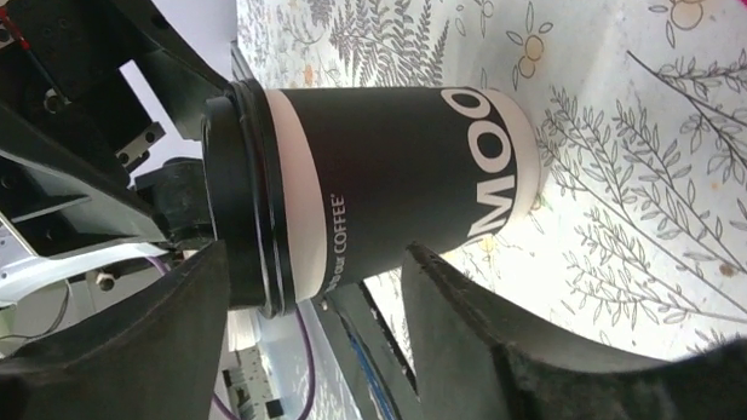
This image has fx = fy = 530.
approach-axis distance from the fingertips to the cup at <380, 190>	1 inch.
